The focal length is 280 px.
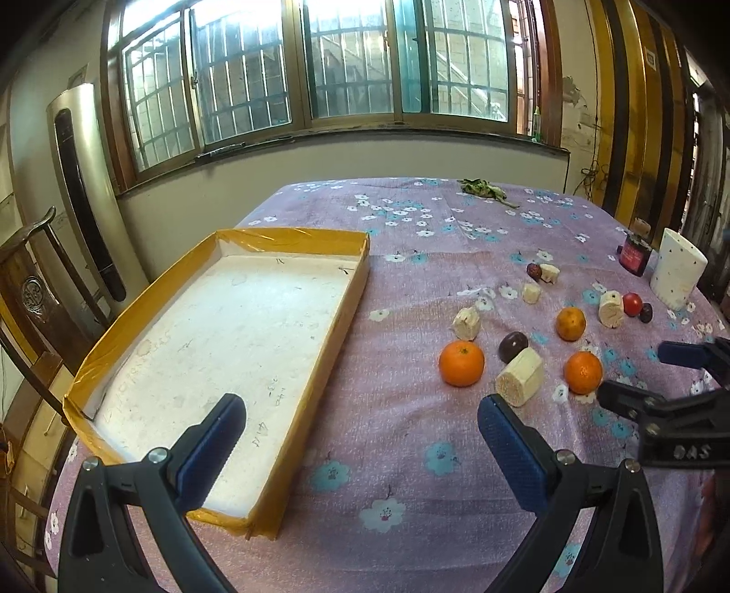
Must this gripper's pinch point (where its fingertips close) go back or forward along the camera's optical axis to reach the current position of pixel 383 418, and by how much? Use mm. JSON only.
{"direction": "forward", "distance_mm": 51}

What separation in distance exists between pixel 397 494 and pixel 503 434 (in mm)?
89

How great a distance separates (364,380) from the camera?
20.8 centimetres

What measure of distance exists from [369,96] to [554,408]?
1478 millimetres

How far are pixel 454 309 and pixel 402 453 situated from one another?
142 millimetres

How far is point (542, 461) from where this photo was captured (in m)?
0.062

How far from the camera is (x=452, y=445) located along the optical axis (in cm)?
16.1

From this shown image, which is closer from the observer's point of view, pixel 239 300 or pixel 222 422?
pixel 222 422

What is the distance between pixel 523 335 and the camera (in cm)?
20.2

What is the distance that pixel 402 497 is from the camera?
0.138m

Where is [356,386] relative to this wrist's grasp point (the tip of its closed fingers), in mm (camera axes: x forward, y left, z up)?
(74, 3, -19)

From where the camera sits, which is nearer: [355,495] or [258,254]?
[355,495]

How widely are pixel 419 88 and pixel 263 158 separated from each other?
2.781 ft

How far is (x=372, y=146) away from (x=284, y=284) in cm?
110.0

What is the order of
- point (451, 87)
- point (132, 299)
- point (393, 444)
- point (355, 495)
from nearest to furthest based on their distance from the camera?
1. point (355, 495)
2. point (393, 444)
3. point (451, 87)
4. point (132, 299)

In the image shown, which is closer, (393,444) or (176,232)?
(393,444)

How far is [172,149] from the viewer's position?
4.231ft

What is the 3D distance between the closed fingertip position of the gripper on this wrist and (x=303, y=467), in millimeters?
76

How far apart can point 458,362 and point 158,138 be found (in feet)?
7.022

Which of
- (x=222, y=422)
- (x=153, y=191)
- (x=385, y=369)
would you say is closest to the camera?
(x=222, y=422)

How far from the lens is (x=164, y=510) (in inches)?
1.64

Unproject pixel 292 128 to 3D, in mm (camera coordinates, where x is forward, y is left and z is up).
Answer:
(1177, 346, 951)

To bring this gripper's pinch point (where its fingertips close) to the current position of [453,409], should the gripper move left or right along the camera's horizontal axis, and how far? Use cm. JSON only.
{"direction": "right", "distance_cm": 6.6}

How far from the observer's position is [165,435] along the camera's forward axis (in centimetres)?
16.4

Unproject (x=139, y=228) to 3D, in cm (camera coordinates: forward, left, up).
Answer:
(139.3, 149.2, 57.7)

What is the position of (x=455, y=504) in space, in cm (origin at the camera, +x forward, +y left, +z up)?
(13.0, -5.6, -11.1)

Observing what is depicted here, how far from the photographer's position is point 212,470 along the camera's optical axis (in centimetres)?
7.4
